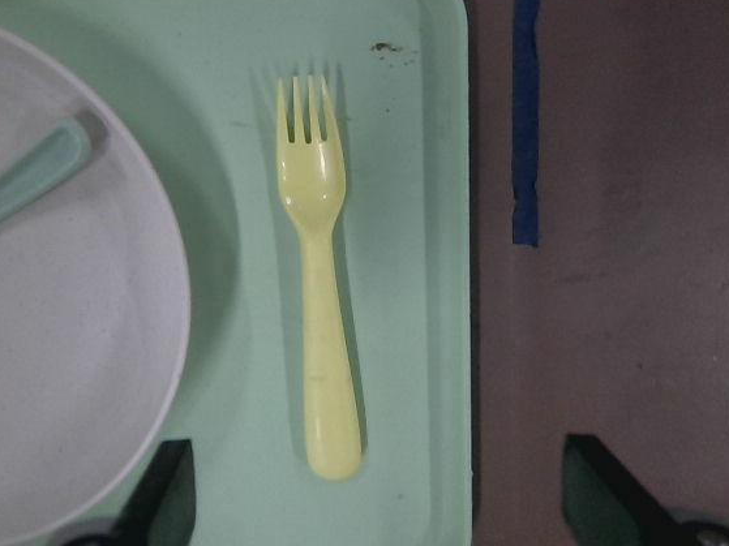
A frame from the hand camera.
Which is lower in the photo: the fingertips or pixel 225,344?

The fingertips

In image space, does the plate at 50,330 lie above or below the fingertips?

Above

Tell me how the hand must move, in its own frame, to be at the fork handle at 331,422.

Left by 1.2 cm, then down by 2.5 cm, then forward by 8.0 cm

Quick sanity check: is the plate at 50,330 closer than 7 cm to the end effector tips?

Nope

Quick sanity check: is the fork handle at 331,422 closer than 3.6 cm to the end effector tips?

Nope

